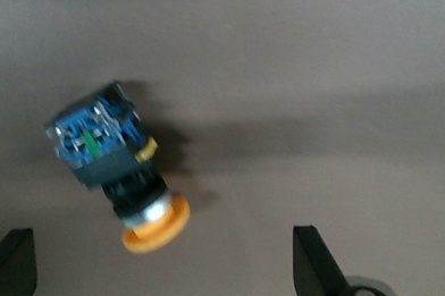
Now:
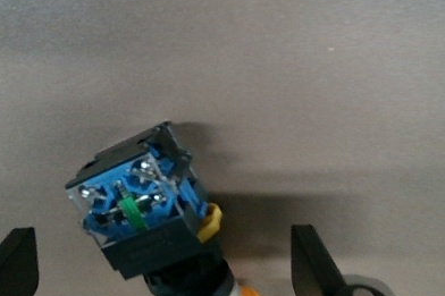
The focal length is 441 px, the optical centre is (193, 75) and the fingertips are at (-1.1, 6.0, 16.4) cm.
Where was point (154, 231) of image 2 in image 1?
[106, 156]
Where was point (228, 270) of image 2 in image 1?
[162, 182]
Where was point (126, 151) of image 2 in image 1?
[86, 101]
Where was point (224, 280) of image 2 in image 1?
[157, 188]
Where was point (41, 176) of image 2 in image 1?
[27, 121]
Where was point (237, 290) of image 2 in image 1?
[171, 196]
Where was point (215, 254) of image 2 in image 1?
[150, 171]
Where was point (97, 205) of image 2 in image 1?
[66, 140]
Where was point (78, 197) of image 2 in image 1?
[54, 135]
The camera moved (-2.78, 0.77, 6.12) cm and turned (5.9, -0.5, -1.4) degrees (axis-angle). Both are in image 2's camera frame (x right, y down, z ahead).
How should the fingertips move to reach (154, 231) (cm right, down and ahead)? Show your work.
In image 1: (106, 156)
Lens distortion: small
Corrected for the turn = (106, 156) rotated by (-5.9, 0.5, 1.4) degrees = (105, 202)
Disparity in x = 105 - 154 = -49 px
Pixels from centre = 105 - 193 = -88 px
Depth = (focal length * move right - pixels from centre * move ahead) / disparity = (441 * (-2.78) - (-88) * 6.12) / (-49) = (-1225.98 - (-538.56)) / (-49) = -687.42 / (-49) = 14.0 cm
Right of the camera = (x - centre x) * depth / focal length = (154 - 193) * 14.0 / 441 = -1.2 cm
Down from the camera = (y - centre y) * depth / focal length = (231 - 75) * 14.0 / 441 = 5.0 cm
Offset = (right, down, depth) - fingertips = (-1.2, 5.0, 14.0) - (-1.1, 6.0, 16.4) = (-0.1, -1.0, -2.4) cm
Between the fingers? maybe
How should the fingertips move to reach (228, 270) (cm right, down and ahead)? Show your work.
In image 1: (162, 182)
Lens distortion: small
Corrected for the turn = (162, 182) rotated by (-5.9, 0.5, 1.4) degrees = (162, 231)
Disparity in x = 162 - 228 = -66 px
Pixels from centre = 162 - 193 = -31 px
Depth = (focal length * move right - pixels from centre * move ahead) / disparity = (441 * (-2.78) - (-31) * 6.12) / (-66) = (-1225.98 - (-189.72)) / (-66) = -1036.26 / (-66) = 15.7 cm
Right of the camera = (x - centre x) * depth / focal length = (228 - 193) * 15.7 / 441 = 1.2 cm
Down from the camera = (y - centre y) * depth / focal length = (270 - 75) * 15.7 / 441 = 6.9 cm
Offset = (right, down, depth) - fingertips = (1.2, 6.9, 15.7) - (-1.1, 6.0, 16.4) = (2.3, 0.9, -0.7) cm
Between the fingers? maybe
